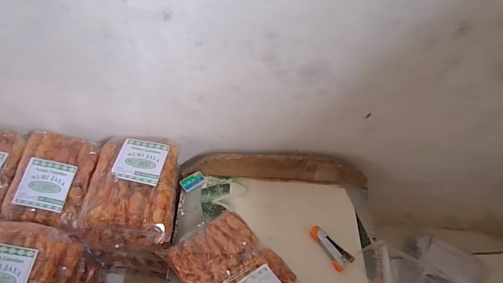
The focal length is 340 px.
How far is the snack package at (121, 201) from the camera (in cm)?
69.8
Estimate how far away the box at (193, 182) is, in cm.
74.2
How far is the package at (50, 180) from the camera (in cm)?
68.2
